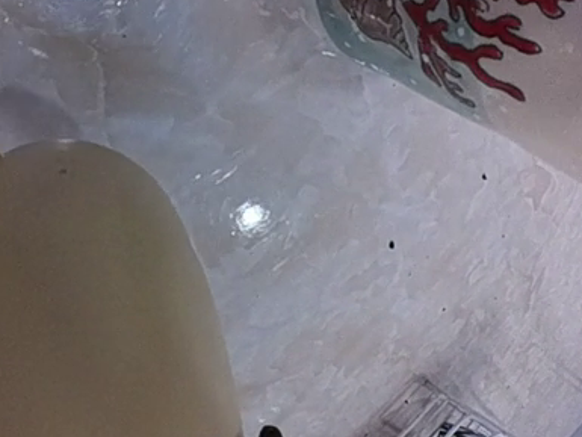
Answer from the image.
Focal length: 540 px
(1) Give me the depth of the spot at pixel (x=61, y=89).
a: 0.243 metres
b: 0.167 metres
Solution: b
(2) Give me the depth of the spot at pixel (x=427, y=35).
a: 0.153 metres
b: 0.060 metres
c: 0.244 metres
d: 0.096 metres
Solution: a
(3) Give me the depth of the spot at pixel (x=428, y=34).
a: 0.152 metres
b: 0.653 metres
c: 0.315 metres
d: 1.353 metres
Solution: a
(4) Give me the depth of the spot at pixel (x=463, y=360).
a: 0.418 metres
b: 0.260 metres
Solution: a
